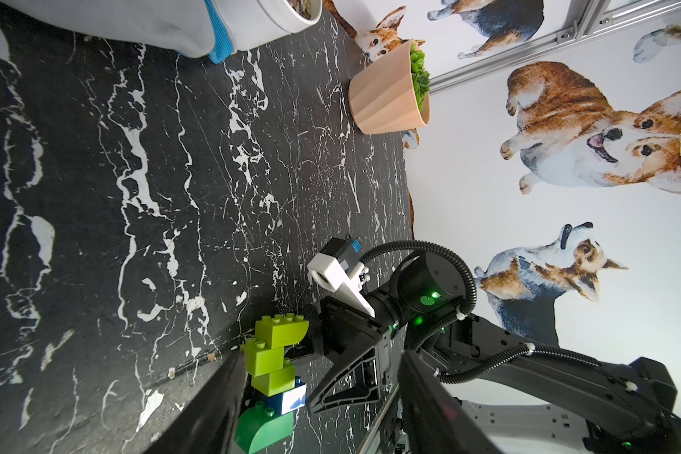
How far is the lime brick at (283, 330) from my fingertips in centimetres?
My estimate: 16.4 cm.
The lego at (275, 382) sits on which side of the fingers, left or right?
Confirmed: left.
Tell me the up/down offset of the lego at (275, 382) relative to the end effector's line of sight in the wrist image. In centimetres, please.
Moving 14.7 cm down aligns it.
What's the z-distance of the lego at (275, 382) from the camera in centimetres?
It's roughly 24.1 cm from the lens.
